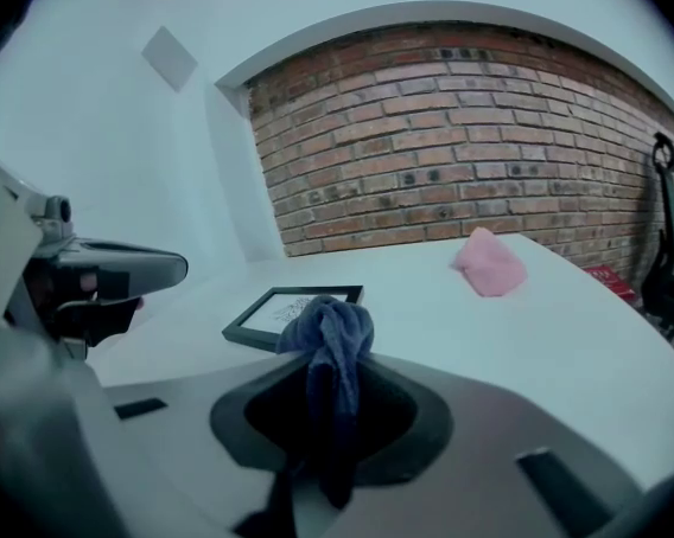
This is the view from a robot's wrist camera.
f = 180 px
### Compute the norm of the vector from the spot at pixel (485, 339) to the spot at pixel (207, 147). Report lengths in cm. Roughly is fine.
75cm

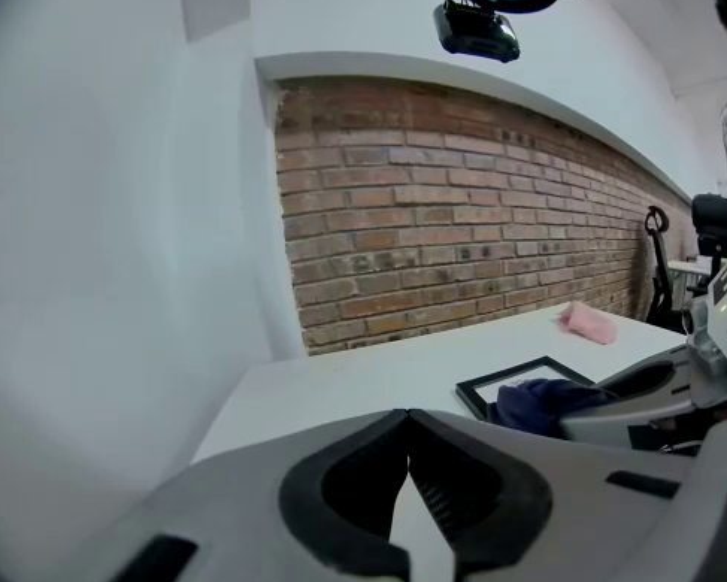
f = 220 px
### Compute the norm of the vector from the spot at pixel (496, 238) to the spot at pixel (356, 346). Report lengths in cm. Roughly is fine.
57cm

